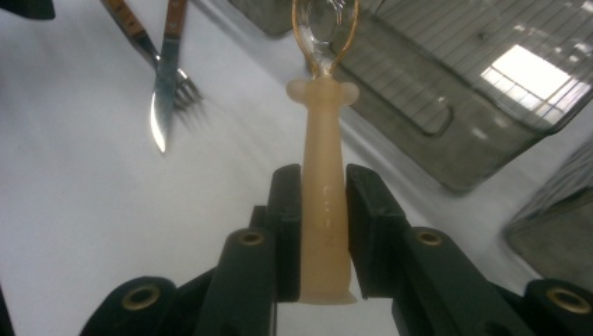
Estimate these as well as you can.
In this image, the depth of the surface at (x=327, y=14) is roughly 0.120m.
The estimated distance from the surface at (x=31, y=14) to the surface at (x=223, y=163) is 0.121m.
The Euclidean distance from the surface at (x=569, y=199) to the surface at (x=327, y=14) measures 0.130m.
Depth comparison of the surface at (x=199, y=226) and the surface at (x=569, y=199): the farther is the surface at (x=199, y=226).
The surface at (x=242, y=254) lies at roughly 0.062m from the camera.
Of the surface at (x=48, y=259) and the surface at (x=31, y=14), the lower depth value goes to the surface at (x=31, y=14).
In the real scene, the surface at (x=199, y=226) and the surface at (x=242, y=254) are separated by 0.135m, point to point.
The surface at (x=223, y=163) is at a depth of 0.206m.
